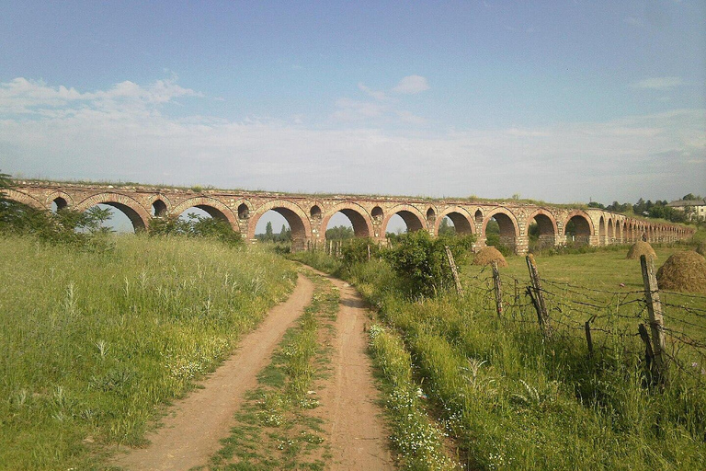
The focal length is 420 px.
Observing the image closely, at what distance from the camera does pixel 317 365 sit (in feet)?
19.4

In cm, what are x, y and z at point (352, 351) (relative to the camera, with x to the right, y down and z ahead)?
(-1, 184, 665)

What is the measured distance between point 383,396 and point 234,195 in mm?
19177

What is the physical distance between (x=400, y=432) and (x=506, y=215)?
2857 centimetres

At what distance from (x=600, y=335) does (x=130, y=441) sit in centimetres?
568

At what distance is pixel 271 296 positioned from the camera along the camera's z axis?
10.1 m

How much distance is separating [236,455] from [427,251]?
6.91m

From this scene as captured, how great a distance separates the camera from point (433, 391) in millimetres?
4883

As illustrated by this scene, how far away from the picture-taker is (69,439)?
3.44 meters

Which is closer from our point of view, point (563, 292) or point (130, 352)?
point (130, 352)

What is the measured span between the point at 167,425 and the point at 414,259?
21.5ft

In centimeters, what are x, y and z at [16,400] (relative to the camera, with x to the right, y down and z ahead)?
(-303, 148, 376)

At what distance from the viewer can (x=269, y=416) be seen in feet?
13.7

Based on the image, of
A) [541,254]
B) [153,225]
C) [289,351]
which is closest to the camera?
[289,351]

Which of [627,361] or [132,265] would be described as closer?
[627,361]

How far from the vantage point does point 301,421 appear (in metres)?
4.17

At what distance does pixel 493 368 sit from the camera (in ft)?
16.3

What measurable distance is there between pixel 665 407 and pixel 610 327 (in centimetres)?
247

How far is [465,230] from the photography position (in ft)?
96.5

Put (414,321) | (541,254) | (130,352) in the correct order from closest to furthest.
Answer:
(130,352) → (414,321) → (541,254)

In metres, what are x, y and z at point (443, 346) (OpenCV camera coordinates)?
(1.28, 1.57, 5.95)

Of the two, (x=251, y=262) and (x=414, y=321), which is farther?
(x=251, y=262)

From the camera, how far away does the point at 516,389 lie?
454cm
